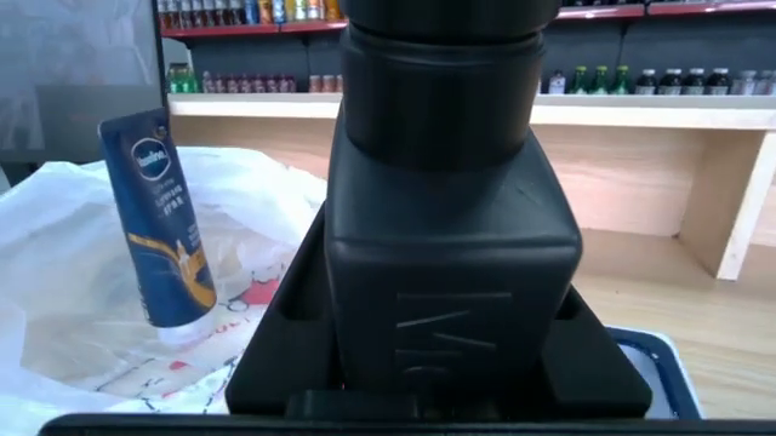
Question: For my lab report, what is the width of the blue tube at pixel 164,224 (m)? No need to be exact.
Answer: around 0.06 metres

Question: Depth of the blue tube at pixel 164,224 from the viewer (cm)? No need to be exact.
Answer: around 30 centimetres

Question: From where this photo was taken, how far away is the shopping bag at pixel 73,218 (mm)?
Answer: around 353 millimetres

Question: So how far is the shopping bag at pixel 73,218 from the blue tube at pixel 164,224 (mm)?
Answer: around 121 millimetres

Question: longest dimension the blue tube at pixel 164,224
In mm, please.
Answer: around 171 millimetres

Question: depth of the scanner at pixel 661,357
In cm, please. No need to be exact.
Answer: around 23 centimetres

